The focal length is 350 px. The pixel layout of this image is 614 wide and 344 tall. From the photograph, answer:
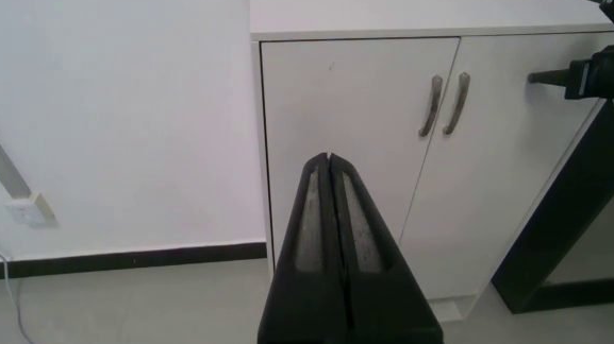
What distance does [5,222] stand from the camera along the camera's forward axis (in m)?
0.86

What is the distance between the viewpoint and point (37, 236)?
35.48 inches

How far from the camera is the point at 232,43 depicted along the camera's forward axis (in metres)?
0.67

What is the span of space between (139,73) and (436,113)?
55.5 cm

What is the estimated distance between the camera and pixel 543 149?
57.9 centimetres

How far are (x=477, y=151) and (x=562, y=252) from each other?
406mm

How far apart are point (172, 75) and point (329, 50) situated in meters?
0.41

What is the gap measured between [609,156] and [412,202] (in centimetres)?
38.9

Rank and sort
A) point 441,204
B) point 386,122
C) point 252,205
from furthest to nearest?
point 252,205 > point 441,204 > point 386,122

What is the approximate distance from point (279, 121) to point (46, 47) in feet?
1.62

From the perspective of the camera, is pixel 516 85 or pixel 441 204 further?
pixel 441 204

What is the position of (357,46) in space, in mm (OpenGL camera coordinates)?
(59, 150, -420)

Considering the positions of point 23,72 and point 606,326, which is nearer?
point 23,72

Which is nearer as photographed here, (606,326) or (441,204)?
(441,204)

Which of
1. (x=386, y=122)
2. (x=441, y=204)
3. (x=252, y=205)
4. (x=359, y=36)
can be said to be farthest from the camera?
(x=252, y=205)

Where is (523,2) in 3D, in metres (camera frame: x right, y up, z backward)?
(0.329, 0.259, -0.542)

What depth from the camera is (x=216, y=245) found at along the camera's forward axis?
1.01 meters

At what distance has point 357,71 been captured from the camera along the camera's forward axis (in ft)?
1.45

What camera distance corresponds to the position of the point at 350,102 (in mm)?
468

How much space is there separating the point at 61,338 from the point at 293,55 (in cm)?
96.1

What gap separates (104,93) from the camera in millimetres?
695

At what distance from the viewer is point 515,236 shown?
0.72 m

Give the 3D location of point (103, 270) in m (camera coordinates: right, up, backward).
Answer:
(-0.599, -0.290, -1.004)
